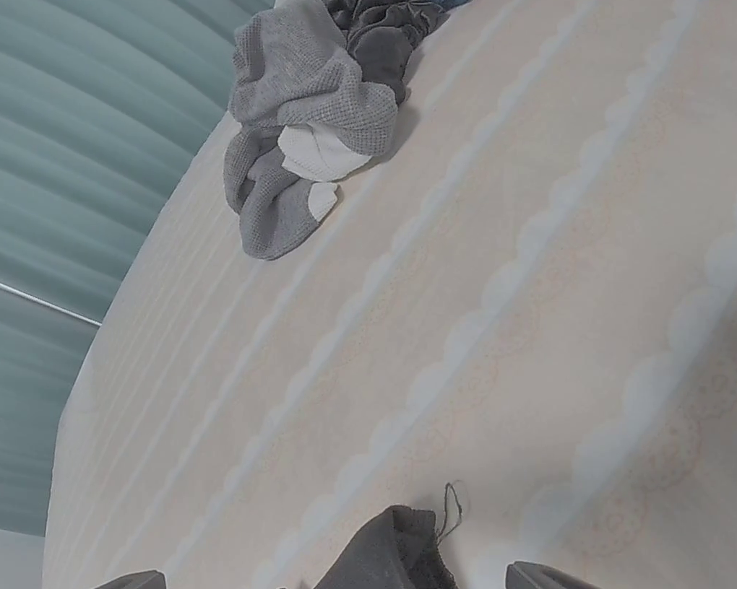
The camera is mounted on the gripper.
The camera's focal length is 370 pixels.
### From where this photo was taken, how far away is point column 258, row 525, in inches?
It's about 7.4in away.

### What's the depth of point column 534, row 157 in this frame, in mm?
Its depth is about 191mm.

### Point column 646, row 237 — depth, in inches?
Point column 646, row 237 sits about 5.3in away.

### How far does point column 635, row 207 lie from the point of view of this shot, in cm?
Around 14.3cm.

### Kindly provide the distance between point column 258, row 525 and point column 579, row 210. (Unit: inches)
I'd say 9.4in.

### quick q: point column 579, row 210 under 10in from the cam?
Yes.

